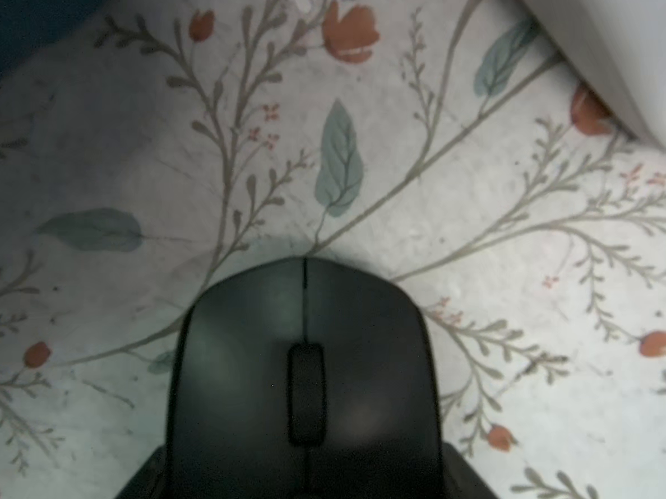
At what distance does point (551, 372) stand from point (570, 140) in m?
0.053

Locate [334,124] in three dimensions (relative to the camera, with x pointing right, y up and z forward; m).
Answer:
(0.000, 0.027, 0.088)

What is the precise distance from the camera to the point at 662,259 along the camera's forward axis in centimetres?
9.8

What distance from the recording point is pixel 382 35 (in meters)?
0.085

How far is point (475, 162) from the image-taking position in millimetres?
91

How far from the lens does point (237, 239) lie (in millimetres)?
90

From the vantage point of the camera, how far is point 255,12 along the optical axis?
0.269 ft

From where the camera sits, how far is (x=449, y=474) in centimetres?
8.4

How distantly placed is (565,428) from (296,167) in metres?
0.093

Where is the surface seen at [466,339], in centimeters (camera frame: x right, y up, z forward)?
(3.3, -2.1, 9.8)

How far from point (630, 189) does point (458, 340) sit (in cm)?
5.1

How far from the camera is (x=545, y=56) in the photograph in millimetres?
88

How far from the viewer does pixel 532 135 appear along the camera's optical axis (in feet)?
0.298

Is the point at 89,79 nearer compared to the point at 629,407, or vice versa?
the point at 89,79

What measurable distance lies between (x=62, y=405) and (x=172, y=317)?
3.9 centimetres

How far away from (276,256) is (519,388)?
69 millimetres

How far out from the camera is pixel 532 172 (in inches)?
3.63

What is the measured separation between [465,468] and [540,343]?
35mm

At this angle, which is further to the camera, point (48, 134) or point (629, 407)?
point (629, 407)

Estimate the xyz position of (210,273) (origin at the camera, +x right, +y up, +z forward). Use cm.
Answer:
(-3.1, -0.6, 9.1)
